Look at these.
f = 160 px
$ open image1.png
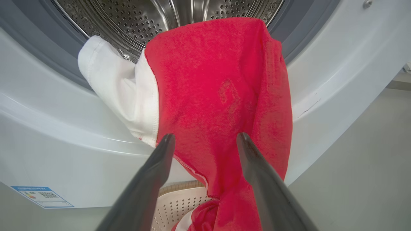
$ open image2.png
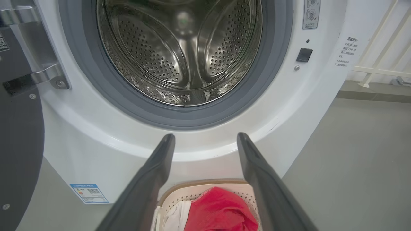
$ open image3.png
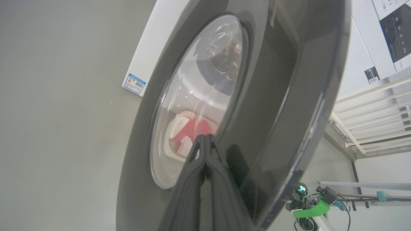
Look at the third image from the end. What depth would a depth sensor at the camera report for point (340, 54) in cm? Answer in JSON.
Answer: {"estimate_cm": 17.1}
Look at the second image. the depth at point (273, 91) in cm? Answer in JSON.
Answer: {"estimate_cm": 30.4}
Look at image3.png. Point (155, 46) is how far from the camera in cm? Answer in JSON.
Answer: {"estimate_cm": 48.8}
